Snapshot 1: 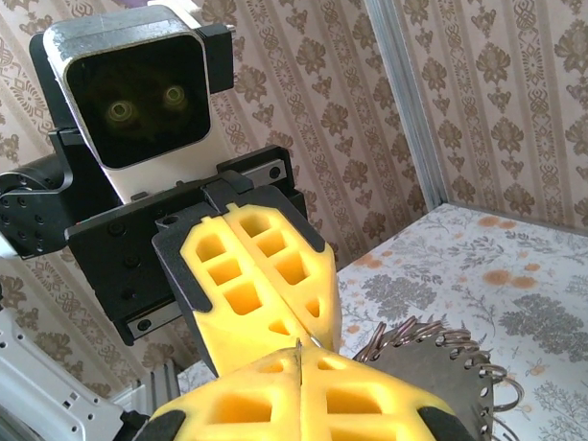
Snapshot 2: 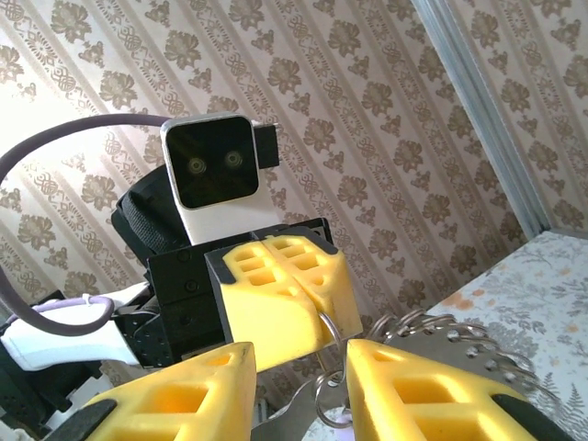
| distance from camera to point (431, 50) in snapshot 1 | 745mm |
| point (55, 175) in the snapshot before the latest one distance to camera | 239mm |
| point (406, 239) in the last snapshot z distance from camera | 789mm |
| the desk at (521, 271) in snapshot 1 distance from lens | 601mm |
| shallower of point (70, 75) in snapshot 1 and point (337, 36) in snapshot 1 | Point (70, 75) in snapshot 1 |
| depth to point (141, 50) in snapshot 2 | 658mm |
